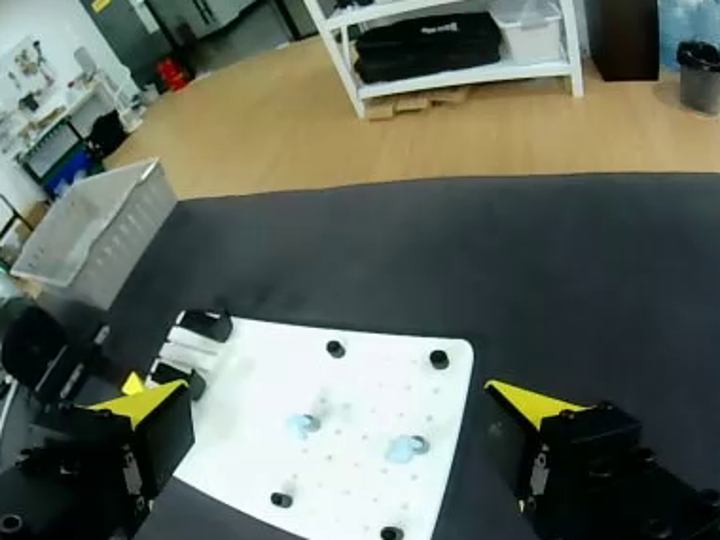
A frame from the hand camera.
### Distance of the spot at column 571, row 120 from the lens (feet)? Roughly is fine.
Depth: 5ft.

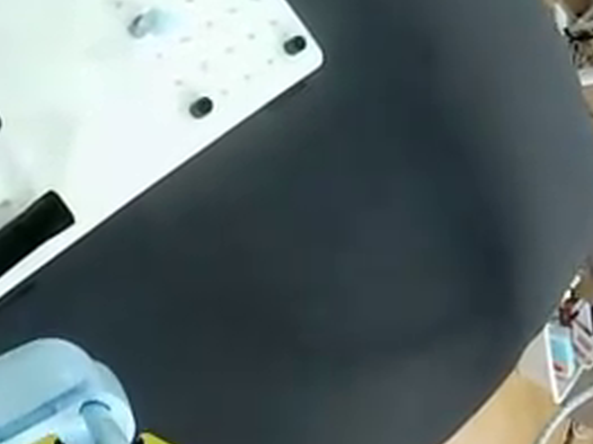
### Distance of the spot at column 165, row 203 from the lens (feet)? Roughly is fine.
Depth: 1ft.

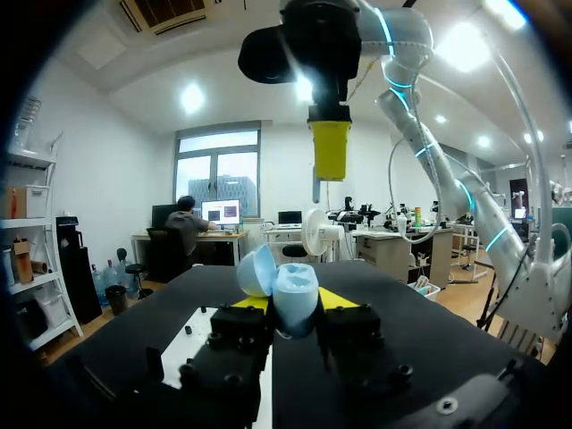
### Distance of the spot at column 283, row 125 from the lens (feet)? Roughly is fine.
Depth: 9ft.

